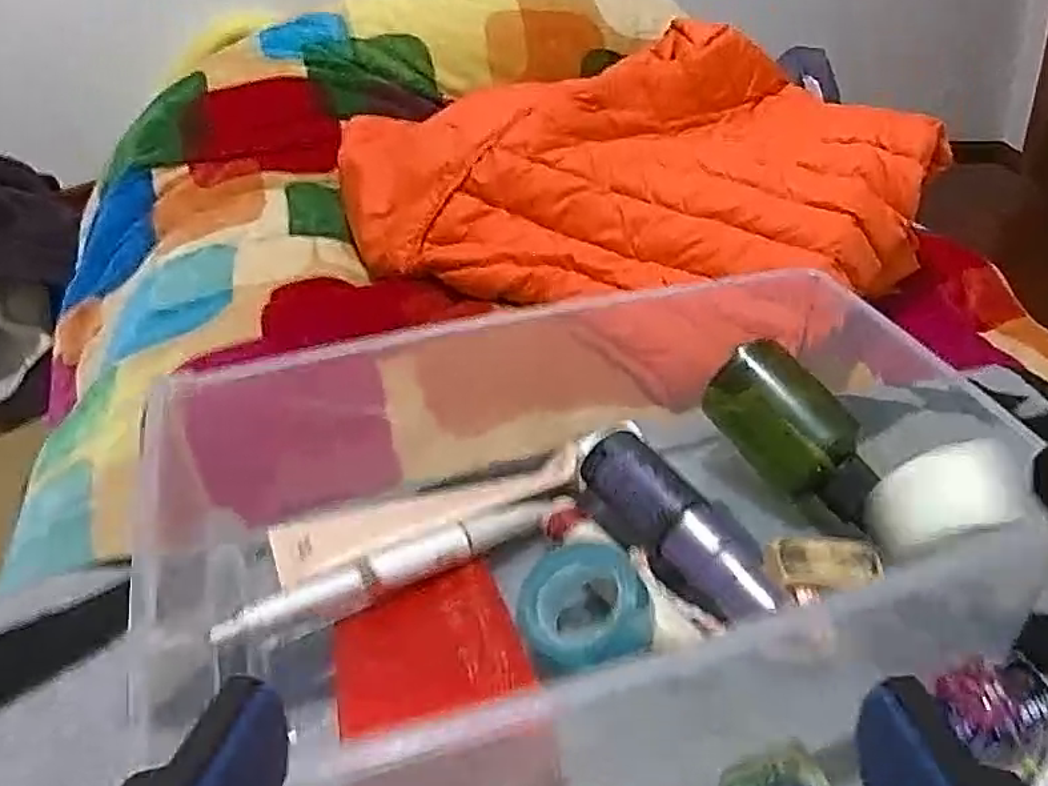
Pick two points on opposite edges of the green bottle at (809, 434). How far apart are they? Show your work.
Physical size ≈ 4.1 cm
Edges: (765, 481), (841, 402)
Size in the image = √((841 - 765)² + (481 - 402)²) = 110 px
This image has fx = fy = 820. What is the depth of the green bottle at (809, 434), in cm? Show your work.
Depth = focal length × physical size / size in the image = 820 × 4.1 / 110 = 30.6 cm
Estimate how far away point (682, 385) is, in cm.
32.4
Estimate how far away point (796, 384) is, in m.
0.30
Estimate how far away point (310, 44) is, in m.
0.77
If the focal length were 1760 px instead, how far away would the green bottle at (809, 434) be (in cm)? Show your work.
Depth = focal length × physical size / size in the image = 1760 × 4.1 / 110 = 65.6 cm
